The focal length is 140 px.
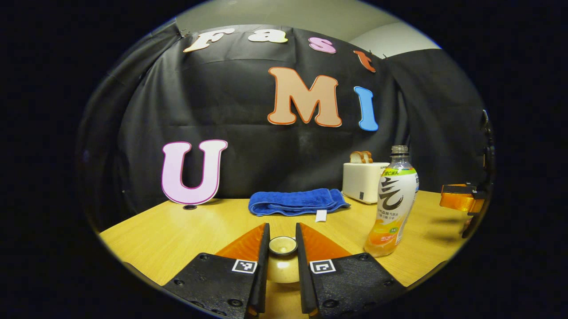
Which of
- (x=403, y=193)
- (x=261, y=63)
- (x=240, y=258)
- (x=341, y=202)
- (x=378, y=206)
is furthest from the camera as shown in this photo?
(x=261, y=63)

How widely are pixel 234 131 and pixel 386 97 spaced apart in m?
1.028

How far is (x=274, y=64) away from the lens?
55.3 cm

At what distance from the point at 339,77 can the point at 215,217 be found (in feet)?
3.124

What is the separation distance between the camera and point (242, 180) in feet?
2.012

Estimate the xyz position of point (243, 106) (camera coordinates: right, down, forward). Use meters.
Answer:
(-0.176, -0.273, 0.562)

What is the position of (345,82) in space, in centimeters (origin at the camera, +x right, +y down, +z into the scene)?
(35.1, -51.6, 64.6)

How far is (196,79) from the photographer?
0.497 metres

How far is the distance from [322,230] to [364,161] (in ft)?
1.280

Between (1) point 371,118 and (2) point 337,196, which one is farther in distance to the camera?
(1) point 371,118

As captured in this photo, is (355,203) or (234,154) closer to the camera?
(355,203)

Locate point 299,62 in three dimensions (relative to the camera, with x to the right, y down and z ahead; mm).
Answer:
(81, -597, 581)

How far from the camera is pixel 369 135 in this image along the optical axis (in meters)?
0.715

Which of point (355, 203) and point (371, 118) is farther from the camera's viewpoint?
point (371, 118)

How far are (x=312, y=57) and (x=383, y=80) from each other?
24.11 inches

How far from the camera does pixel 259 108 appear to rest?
0.573 m

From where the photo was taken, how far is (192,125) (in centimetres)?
53.2

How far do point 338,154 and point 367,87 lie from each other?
577mm

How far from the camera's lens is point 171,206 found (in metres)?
0.412

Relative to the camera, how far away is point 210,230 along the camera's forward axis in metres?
0.294

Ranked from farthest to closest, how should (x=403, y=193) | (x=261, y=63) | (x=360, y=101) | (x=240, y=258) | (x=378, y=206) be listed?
(x=360, y=101) > (x=261, y=63) > (x=378, y=206) > (x=403, y=193) > (x=240, y=258)

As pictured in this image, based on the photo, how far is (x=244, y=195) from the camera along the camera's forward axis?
0.624 metres

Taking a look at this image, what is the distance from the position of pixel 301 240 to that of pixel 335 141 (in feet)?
2.110
